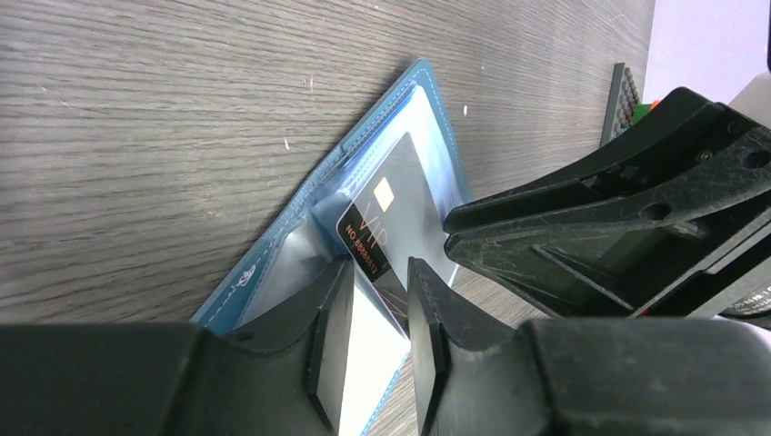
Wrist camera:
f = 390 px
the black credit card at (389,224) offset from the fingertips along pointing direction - 1.7 cm.
